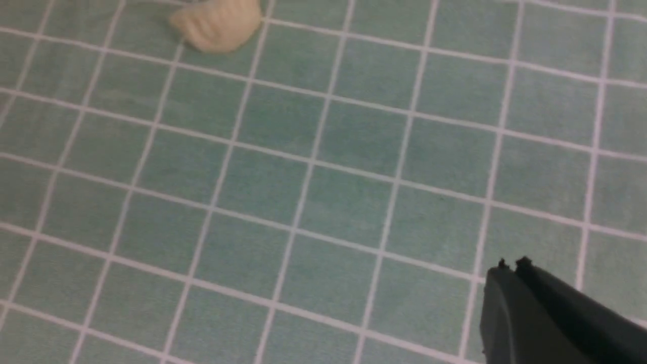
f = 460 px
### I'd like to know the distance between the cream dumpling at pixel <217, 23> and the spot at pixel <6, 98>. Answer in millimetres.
151mm

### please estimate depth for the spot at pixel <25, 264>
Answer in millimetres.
267mm

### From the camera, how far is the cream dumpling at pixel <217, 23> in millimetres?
263mm

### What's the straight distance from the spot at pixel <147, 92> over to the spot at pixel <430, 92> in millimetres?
171mm

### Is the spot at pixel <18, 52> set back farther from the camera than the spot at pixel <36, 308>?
yes

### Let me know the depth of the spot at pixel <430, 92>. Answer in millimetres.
262mm

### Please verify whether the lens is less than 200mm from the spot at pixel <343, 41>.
no

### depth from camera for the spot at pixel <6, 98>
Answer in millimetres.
295mm

